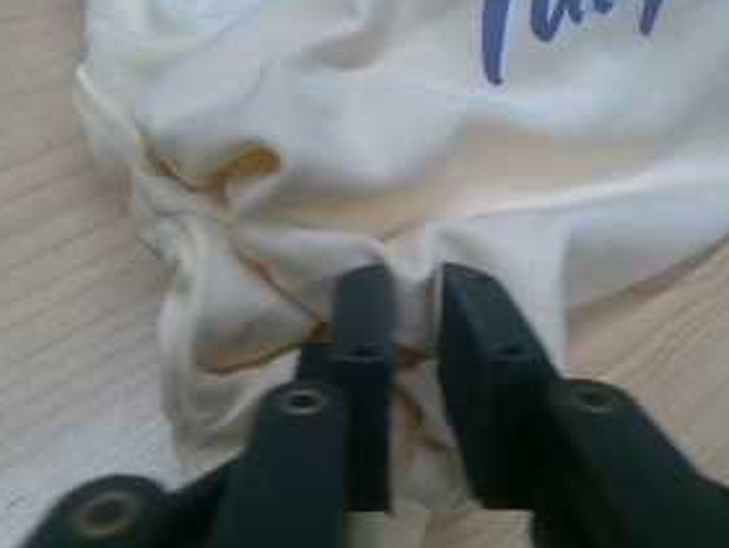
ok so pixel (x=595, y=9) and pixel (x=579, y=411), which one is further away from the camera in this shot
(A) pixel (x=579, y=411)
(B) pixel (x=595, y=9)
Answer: B
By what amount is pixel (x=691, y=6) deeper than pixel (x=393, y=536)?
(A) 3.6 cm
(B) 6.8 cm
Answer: B
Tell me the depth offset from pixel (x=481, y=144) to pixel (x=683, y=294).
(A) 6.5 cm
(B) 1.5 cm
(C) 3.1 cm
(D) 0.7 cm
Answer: C
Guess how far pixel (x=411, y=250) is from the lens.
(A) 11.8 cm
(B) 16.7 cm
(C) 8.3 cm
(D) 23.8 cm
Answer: A
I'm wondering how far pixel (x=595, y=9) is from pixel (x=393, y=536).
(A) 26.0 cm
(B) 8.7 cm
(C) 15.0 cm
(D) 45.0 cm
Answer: C
